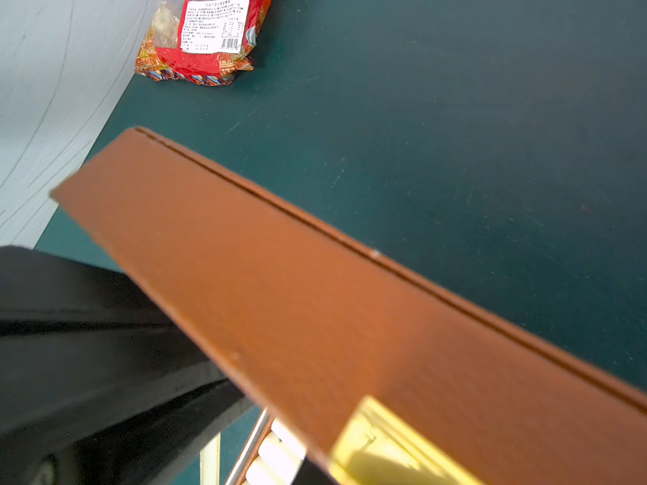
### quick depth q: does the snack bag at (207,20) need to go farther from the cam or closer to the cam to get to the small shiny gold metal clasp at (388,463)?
closer

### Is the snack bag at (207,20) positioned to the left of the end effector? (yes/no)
yes

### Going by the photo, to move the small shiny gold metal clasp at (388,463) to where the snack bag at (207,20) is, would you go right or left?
left

